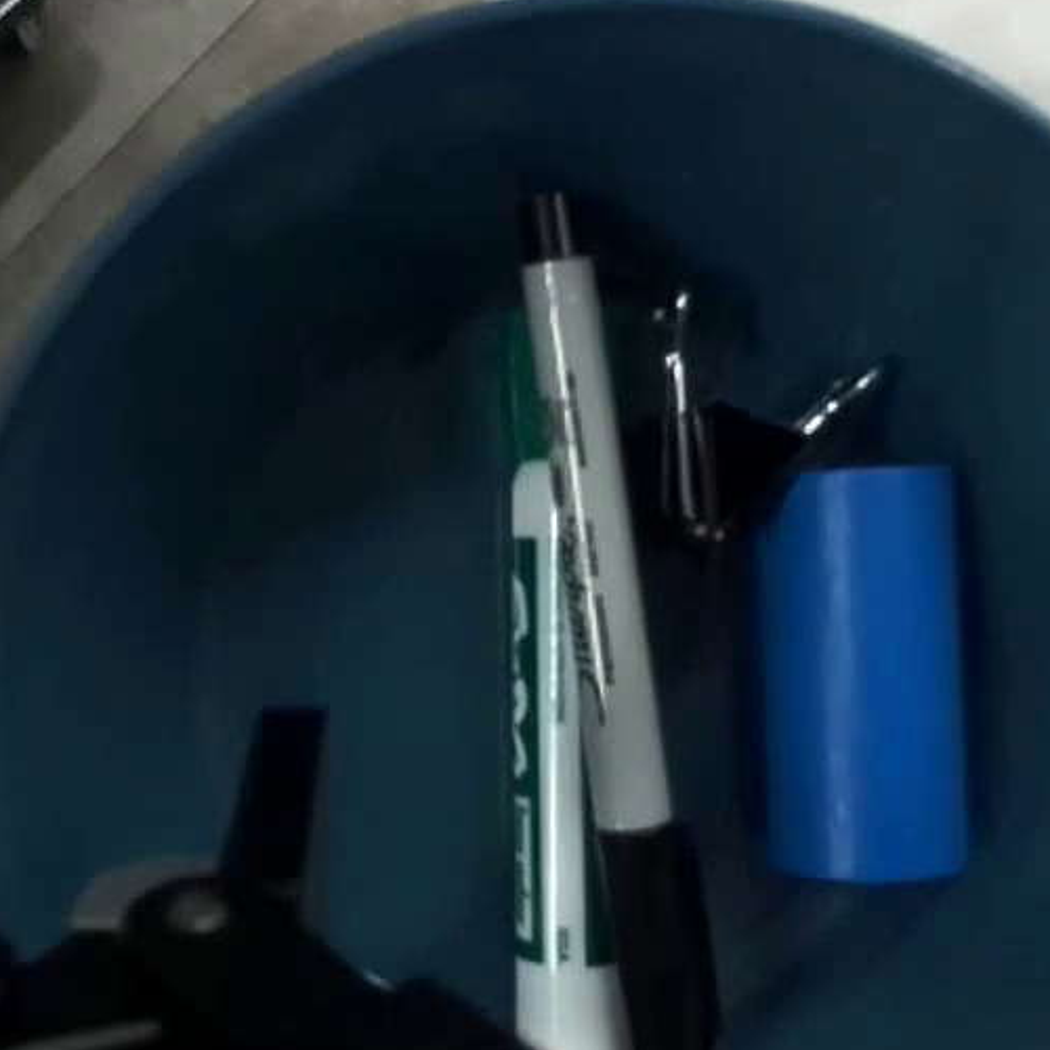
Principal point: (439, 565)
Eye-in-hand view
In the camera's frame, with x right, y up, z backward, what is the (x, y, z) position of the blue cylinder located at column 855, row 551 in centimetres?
5.5, 0.2, -20.4
